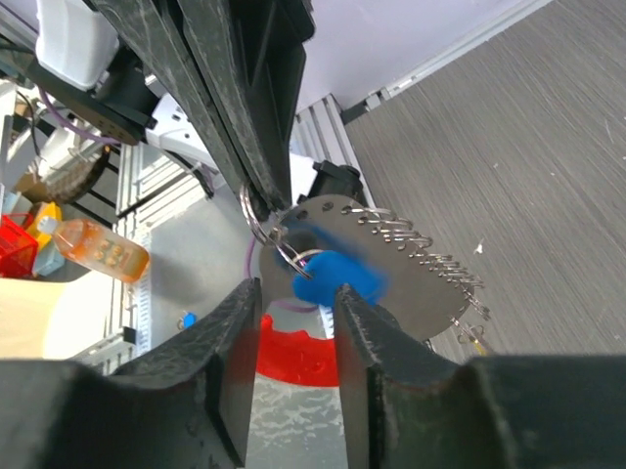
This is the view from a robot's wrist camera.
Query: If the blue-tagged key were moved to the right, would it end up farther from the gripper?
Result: yes
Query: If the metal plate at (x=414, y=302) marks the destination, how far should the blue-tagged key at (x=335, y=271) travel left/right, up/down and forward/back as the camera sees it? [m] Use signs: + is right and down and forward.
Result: [0.031, 0.013, 0.012]
